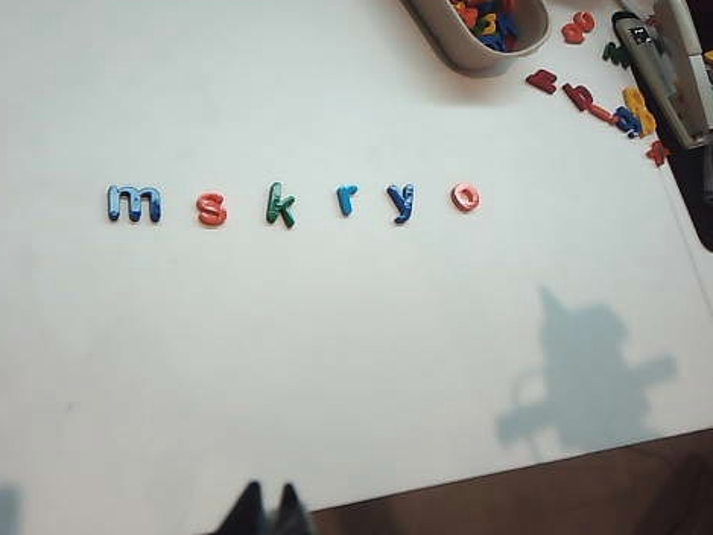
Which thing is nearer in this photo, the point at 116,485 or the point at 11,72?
the point at 116,485

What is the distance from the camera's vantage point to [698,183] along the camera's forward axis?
734 mm

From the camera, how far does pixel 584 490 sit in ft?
4.734

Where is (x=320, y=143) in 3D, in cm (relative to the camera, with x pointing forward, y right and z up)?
(55.0, -2.9, 10.0)

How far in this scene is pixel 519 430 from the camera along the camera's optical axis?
53.6cm

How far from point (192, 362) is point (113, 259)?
0.280 feet

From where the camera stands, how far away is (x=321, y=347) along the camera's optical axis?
49.0cm

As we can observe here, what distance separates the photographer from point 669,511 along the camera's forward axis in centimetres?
151.2

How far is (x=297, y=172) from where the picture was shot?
53.2cm

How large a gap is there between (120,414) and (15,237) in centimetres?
12.9

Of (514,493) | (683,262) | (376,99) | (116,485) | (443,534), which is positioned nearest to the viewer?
(116,485)

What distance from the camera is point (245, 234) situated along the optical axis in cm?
49.5

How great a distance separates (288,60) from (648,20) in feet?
1.443

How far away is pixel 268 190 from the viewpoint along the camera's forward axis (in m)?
0.516

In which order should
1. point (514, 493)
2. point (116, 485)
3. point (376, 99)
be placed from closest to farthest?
point (116, 485) < point (376, 99) < point (514, 493)

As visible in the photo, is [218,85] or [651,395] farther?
[651,395]

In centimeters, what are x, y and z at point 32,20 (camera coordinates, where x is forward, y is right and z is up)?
(48.1, -23.1, 17.6)

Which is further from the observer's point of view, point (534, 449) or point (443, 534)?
point (443, 534)

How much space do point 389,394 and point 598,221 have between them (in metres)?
0.287

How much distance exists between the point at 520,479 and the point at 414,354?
97.9 cm

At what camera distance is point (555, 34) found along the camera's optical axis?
723 millimetres

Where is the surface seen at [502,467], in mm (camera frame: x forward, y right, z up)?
(517, 106, -146)

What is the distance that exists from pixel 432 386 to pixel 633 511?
1160 millimetres
